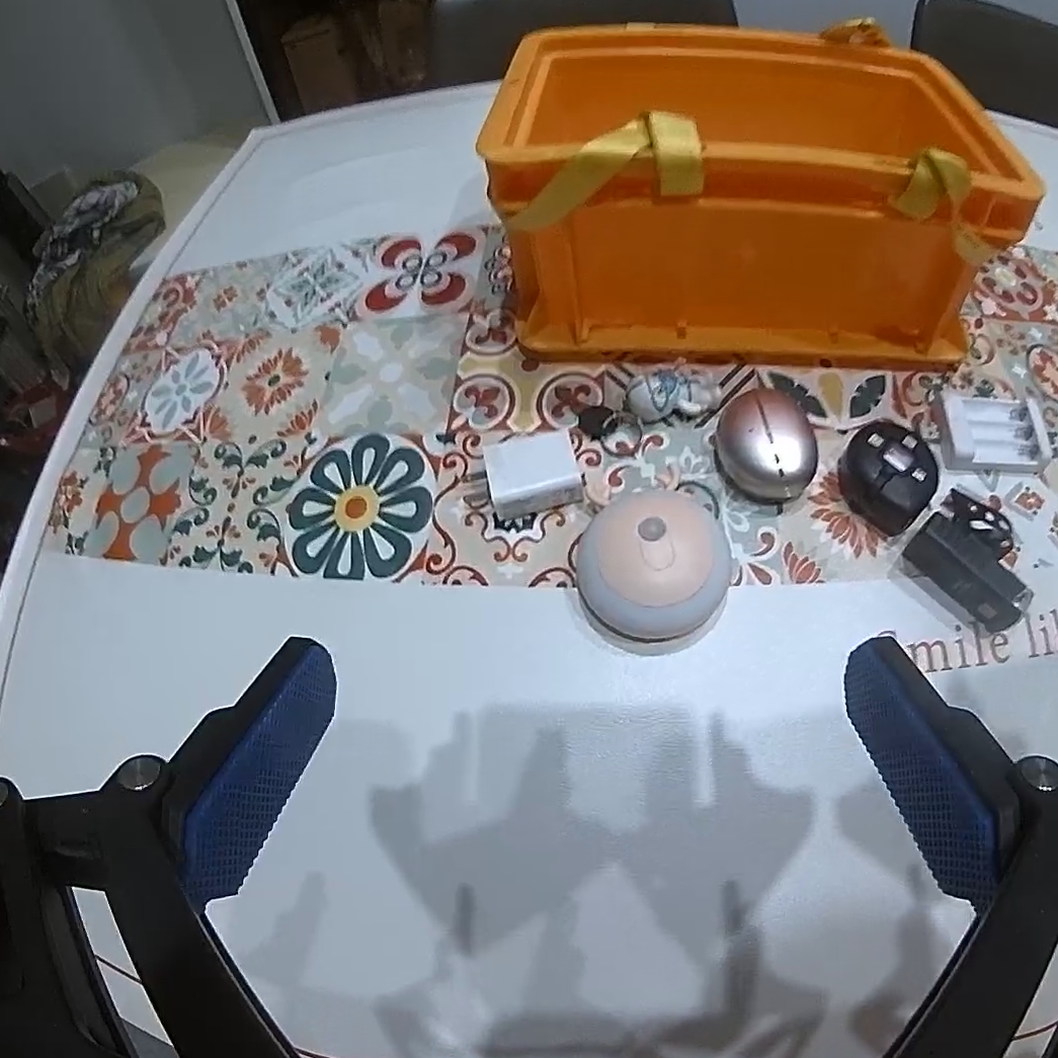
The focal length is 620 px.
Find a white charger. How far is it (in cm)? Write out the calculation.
Pixel: (533, 473)
Opposite edges: (487, 489), (576, 462)
Size in the image = sqrt((576 - 487)**2 + (489 - 462)**2) = 93 px
Real size ~ 4.7 cm
Depth = focal length * real size / size in the image = 620 * 4.7 / 93 = 31.3 cm
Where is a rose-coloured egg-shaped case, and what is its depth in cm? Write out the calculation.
Pixel: (767, 448)
Opposite edges: (752, 388), (779, 505)
Size in the image = sqrt((779 - 752)**2 + (505 - 388)**2) = 120 px
Real size ~ 6.4 cm
Depth = focal length * real size / size in the image = 620 * 6.4 / 120 = 33.1 cm
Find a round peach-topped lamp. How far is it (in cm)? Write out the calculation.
Pixel: (654, 579)
Opposite edges: (574, 565), (733, 565)
Size in the image = 733 - 574 = 159 px
Real size ~ 7.3 cm
Depth = focal length * real size / size in the image = 620 * 7.3 / 159 = 28.5 cm
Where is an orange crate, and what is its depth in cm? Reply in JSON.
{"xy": [750, 225], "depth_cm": 28.6}
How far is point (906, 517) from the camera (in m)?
0.288
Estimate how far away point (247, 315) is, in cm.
43.7
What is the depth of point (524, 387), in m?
0.372
